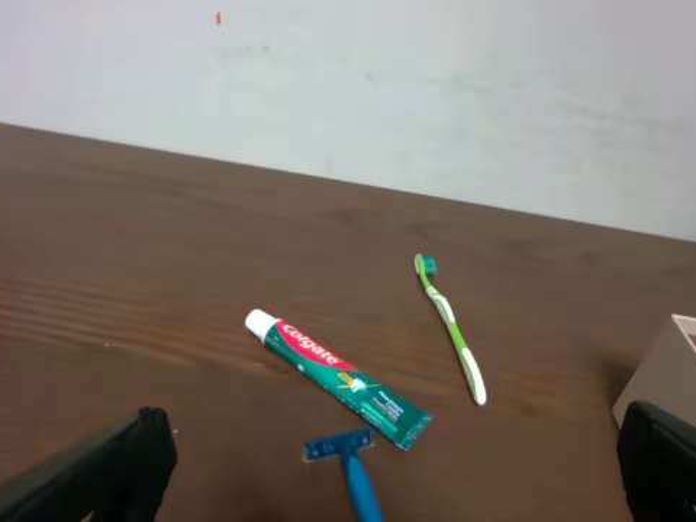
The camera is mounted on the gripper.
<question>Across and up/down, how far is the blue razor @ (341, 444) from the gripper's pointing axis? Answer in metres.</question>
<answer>left 0.026 metres, then down 0.149 metres</answer>
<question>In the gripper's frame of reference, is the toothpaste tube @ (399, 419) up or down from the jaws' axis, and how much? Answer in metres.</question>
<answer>down 0.144 metres</answer>
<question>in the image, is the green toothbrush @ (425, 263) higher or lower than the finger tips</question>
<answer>higher</answer>
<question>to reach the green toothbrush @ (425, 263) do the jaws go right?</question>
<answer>yes</answer>
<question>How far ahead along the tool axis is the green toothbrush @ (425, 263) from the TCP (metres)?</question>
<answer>around 0.336 metres</answer>
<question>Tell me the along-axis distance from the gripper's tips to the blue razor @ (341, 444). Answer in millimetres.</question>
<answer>around 133 millimetres</answer>
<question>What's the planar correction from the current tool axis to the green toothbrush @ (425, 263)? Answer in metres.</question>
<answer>right 0.038 metres, then down 0.128 metres</answer>
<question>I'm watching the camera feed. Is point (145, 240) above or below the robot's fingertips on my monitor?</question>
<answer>above</answer>
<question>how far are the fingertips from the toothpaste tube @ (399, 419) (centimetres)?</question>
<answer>around 20.7 centimetres</answer>
